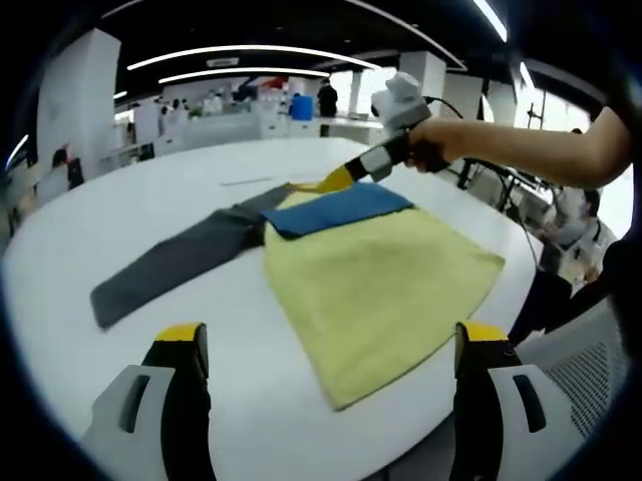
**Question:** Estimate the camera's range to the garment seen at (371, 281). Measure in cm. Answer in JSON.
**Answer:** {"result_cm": 26.0}

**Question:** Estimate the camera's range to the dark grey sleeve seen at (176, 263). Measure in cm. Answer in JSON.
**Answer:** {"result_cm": 24.8}

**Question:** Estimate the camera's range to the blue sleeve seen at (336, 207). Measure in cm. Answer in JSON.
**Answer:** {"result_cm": 38.3}

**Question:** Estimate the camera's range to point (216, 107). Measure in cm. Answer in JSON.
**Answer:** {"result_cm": 426.3}

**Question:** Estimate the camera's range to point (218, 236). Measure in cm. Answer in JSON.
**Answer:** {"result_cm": 29.5}

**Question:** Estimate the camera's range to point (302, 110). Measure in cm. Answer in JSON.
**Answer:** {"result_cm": 231.4}

